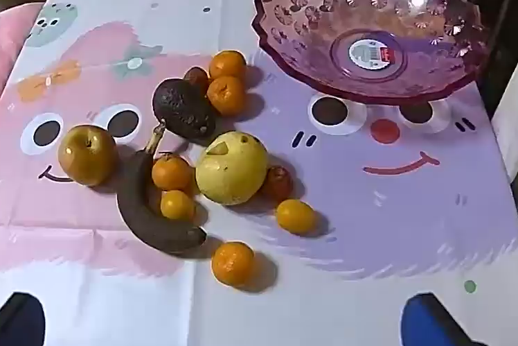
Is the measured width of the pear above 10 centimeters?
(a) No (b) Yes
(a) No
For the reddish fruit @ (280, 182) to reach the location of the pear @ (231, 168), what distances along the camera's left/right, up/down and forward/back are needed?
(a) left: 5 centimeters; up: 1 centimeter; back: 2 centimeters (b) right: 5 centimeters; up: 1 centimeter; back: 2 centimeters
(a) left: 5 centimeters; up: 1 centimeter; back: 2 centimeters
